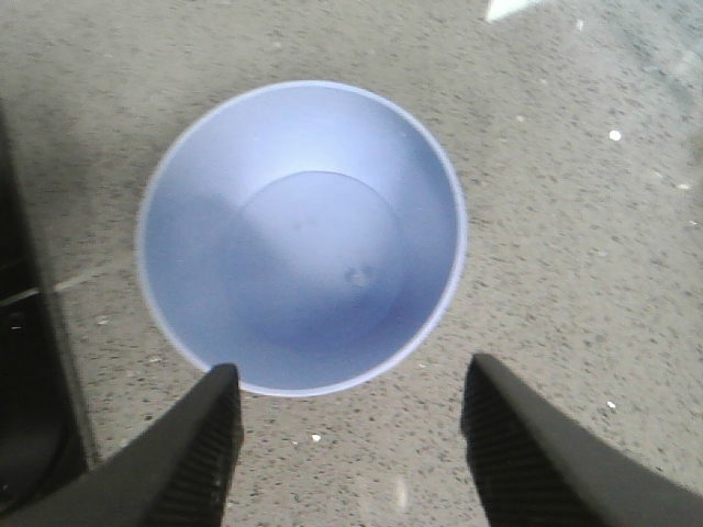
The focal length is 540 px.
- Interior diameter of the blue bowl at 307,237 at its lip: 14.5 centimeters
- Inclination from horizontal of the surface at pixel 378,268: 16 deg
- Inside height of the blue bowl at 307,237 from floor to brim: 7.0 centimeters
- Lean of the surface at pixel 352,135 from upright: 12 deg
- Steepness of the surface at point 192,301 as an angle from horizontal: 67 deg
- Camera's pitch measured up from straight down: 15 deg
